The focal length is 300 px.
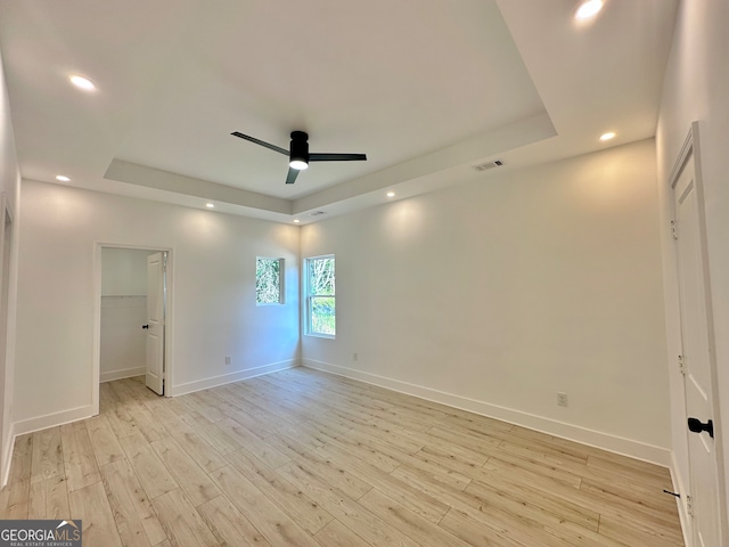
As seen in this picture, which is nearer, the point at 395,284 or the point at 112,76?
the point at 112,76

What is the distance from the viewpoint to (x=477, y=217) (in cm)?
366

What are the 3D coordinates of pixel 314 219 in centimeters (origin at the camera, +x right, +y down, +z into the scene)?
(-91, -100, 557)

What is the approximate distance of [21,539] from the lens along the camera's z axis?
6.14 feet

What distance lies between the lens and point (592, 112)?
2240mm

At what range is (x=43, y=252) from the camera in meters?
3.41

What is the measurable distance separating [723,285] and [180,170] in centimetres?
474

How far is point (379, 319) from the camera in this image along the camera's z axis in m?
4.70

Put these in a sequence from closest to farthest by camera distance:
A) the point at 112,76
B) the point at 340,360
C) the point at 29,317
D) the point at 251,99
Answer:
the point at 112,76 < the point at 251,99 < the point at 29,317 < the point at 340,360

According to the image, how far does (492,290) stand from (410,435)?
1.84m

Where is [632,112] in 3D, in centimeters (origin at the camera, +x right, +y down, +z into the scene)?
(199, -119, 224)

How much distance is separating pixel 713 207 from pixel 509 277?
234 cm

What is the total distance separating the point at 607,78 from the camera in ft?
6.14

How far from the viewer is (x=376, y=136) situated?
307 cm

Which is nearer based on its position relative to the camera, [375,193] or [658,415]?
[658,415]

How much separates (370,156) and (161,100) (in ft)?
6.70

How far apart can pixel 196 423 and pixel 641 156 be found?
5222mm

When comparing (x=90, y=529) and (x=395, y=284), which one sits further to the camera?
(x=395, y=284)

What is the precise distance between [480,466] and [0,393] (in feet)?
12.1

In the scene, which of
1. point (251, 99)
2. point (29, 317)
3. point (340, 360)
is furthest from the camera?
point (340, 360)

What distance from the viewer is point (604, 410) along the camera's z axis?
282 centimetres

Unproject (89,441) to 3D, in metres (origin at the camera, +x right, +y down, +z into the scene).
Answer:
(-2.78, 1.70, 3.06)

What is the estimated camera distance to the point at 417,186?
12.8 feet
